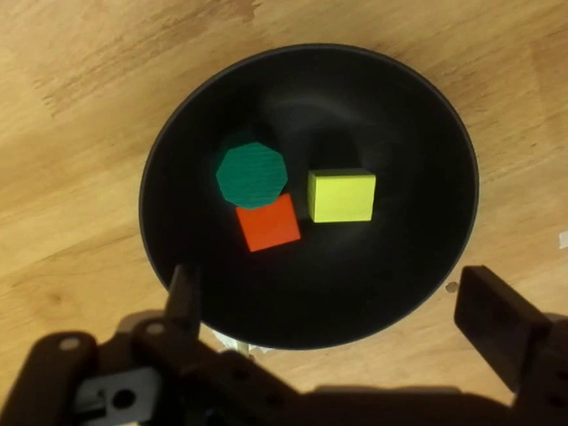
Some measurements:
Does moving the green eight-sided block seen at (252, 175) leftward, as the camera sees it, eat into the gap between it and the yellow block seen at (342, 198)?
A. no
B. yes
A.

If the column index for the yellow block seen at (342, 198) were accidentally copied from the green eight-sided block seen at (252, 175), would it be too large or too small, with columns numbered left to right?
A. too large
B. too small
B.

